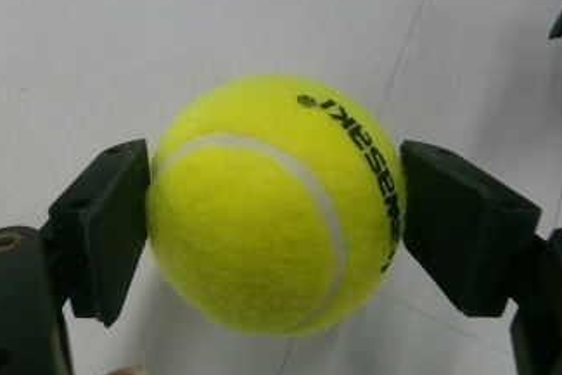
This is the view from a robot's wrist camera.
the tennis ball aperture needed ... 2.6 inches
